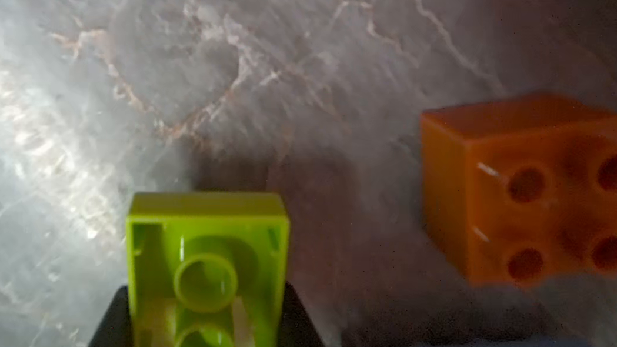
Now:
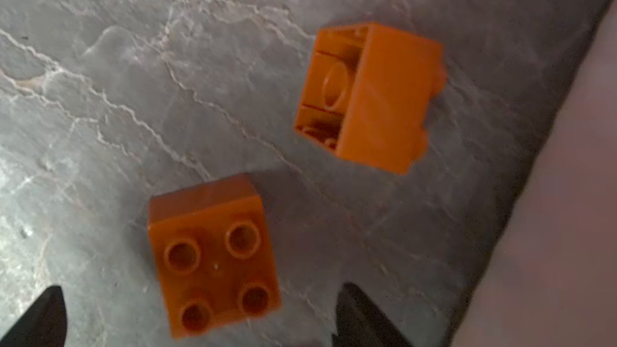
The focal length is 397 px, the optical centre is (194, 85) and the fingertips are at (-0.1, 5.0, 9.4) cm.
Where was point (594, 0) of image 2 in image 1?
out of view
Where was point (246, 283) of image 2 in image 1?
[603, 230]
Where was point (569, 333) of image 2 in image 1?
out of view
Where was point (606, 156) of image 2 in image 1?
out of view
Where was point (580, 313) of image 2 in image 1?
out of view
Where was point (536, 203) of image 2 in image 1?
out of view
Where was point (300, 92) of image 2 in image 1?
out of view
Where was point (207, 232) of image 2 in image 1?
[567, 156]
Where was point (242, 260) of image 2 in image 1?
[606, 199]
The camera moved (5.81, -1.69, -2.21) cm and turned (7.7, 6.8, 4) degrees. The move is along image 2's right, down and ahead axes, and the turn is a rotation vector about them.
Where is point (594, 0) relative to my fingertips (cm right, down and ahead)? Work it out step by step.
Match in image 1: out of view, so can't triangulate
Estimated depth ≈ 13.2 cm
Right of the camera ≈ 13.4 cm
Down from the camera ≈ -2.7 cm
Offset = (right, down, depth) - fingertips = (13.4, -2.7, 13.2) - (-0.1, 5.0, 9.4) = (13.5, -7.7, 3.8) cm
Would closing now pinch that exact spot? no
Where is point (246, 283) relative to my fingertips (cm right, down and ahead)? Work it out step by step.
Match in image 1: (603, 230)
Lens distortion: small
Corrected for the turn = (603, 230) rotated by (-7.7, -6.8, -4) degrees = (543, 248)
Disparity in x = 543 - 246 = 297 px
Pixels from centre = 543 - 194 = 349 px
Depth = (focal length · move right - pixels from centre · move ahead) / disparity = (397 · 5.81 - 349 · (-2.21)) / 297 = (2306.57 - (-771.29)) / 297 = 3077.86 / 297 = 10.4 cm
Right of the camera ≈ 1.4 cm
Down from the camera ≈ 4.9 cm
Offset = (right, down, depth) - fingertips = (1.4, 4.9, 10.4) - (-0.1, 5.0, 9.4) = (1.5, -0.1, 1.0) cm
Would closing now pinch that exact spot? maybe
